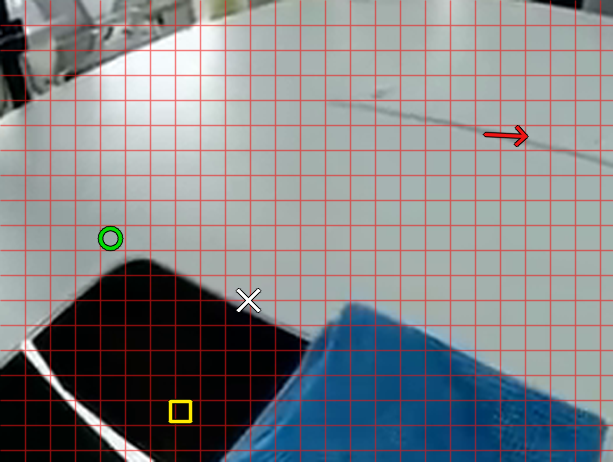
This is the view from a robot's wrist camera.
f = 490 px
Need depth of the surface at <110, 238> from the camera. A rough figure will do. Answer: About 0.27 m.
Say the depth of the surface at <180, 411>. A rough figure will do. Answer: About 0.16 m.
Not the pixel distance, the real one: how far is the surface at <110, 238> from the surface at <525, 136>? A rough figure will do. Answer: About 0.28 m.
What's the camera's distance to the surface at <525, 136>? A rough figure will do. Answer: About 0.31 m.
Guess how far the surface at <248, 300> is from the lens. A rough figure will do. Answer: About 0.21 m.
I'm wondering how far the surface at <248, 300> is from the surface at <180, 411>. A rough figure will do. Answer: About 0.06 m.
